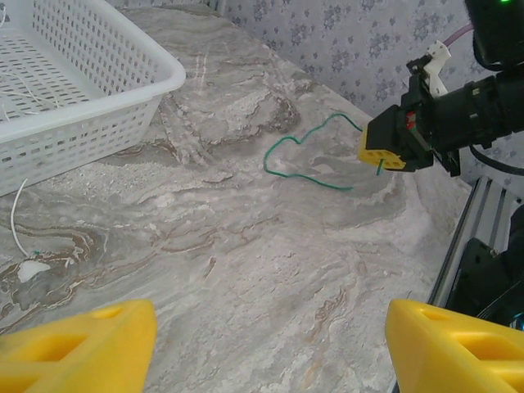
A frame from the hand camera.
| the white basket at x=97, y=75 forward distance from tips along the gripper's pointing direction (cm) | 35.9 |
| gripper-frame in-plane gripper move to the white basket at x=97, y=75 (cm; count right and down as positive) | [-22.0, -3.7] |
